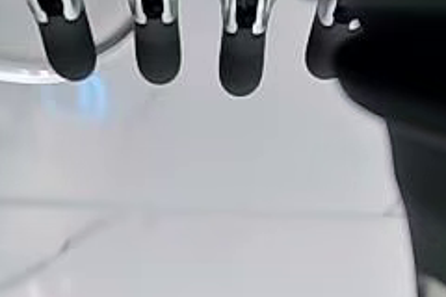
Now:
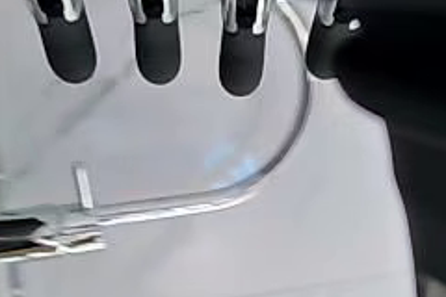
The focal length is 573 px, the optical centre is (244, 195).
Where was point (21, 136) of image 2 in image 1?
out of view
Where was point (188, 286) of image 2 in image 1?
out of view
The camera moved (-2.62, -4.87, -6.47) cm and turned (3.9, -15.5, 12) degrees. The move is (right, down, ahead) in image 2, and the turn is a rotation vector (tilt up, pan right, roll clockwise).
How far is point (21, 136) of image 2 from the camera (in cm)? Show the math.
Same point in image 1: out of view, so can't triangulate
Depth ≈ 57.8 cm
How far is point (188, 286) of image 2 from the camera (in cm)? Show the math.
Same point in image 1: out of view, so can't triangulate
Depth ≈ 64.0 cm
